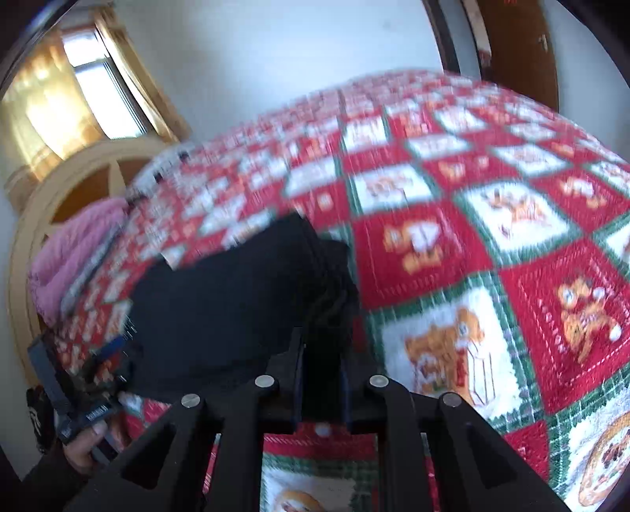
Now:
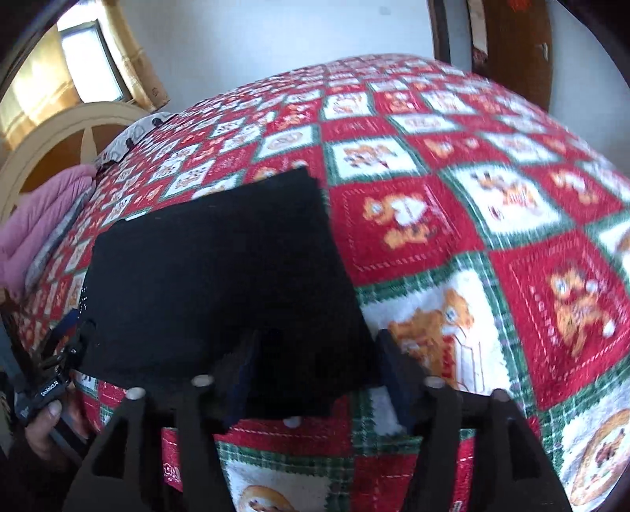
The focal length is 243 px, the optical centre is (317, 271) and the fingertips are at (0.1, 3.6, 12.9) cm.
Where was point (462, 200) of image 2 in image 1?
[473, 222]
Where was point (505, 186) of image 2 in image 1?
[514, 203]
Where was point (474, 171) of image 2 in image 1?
[484, 192]
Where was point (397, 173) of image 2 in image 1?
[413, 201]
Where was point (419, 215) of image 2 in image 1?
[433, 239]
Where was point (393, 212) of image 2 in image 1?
[410, 238]
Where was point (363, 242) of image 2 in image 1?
[384, 268]
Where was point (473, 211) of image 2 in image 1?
[483, 232]
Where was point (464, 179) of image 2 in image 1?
[475, 200]
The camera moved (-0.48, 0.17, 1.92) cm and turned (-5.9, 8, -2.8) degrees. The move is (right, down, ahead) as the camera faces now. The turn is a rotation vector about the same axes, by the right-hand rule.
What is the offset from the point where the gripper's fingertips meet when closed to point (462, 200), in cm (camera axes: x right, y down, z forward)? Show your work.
Match in image 1: (473, 222)
Lens distortion: too large to triangulate
Estimated depth ≈ 14.4 cm
Right of the camera ≈ 10.3 cm
Down from the camera ≈ -5.0 cm
From the fingertips = (right, down, depth) - fingertips = (10.3, -5.0, 14.4) - (0.1, 3.6, 12.9) = (10.2, -8.6, 1.5) cm
Between the fingers? no
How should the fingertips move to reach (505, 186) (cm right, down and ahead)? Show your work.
Match in image 1: (514, 203)
Lens distortion: too large to triangulate
Estimated depth ≈ 14.0 cm
Right of the camera ≈ 14.9 cm
Down from the camera ≈ -6.7 cm
From the fingertips = (right, down, depth) - fingertips = (14.9, -6.7, 14.0) - (0.1, 3.6, 12.9) = (14.8, -10.3, 1.1) cm
Between the fingers? no
